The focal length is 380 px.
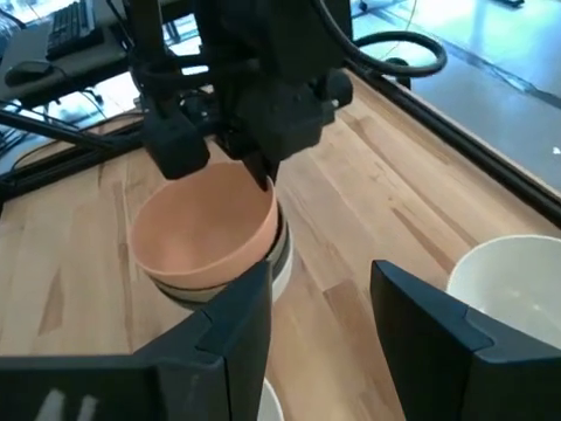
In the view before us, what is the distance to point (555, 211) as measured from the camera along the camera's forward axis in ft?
1.415

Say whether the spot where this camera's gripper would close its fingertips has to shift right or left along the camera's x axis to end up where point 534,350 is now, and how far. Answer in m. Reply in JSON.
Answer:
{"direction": "right", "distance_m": 0.026}

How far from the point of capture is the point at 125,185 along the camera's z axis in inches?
26.84

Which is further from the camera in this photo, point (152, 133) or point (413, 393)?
point (152, 133)

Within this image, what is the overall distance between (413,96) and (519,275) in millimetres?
391

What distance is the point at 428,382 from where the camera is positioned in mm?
71

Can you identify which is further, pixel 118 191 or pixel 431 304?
pixel 118 191

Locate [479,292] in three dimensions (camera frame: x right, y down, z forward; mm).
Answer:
(190, 79, 356)

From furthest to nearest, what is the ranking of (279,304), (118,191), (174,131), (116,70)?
(116,70) → (118,191) → (279,304) → (174,131)

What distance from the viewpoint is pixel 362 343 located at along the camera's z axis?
38.9cm

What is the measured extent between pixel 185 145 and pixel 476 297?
0.975 ft

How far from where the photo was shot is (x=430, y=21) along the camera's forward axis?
2783 millimetres

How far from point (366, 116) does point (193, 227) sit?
394mm

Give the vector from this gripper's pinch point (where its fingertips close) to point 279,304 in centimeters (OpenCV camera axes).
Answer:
(-1.4, 9.1, 33.3)

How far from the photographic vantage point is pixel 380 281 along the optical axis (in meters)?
0.098

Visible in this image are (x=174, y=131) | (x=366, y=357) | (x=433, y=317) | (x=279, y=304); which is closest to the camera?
(x=433, y=317)

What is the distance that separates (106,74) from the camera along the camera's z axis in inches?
40.54

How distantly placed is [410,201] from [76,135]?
2.014ft

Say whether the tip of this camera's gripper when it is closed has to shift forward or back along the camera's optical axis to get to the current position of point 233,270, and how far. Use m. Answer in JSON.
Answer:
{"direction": "forward", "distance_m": 0.222}

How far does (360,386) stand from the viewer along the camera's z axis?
36.0 cm

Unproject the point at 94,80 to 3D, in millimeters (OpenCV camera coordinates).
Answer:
(-499, -349, 1022)

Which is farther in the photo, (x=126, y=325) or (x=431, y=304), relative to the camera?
(x=126, y=325)

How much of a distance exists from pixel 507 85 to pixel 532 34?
2.104ft

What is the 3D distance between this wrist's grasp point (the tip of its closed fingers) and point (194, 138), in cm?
22.4

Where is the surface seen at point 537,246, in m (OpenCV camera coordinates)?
(0.238, 0.033, 0.344)

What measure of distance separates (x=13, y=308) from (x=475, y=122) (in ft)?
6.560

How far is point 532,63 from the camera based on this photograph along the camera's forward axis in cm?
211.8
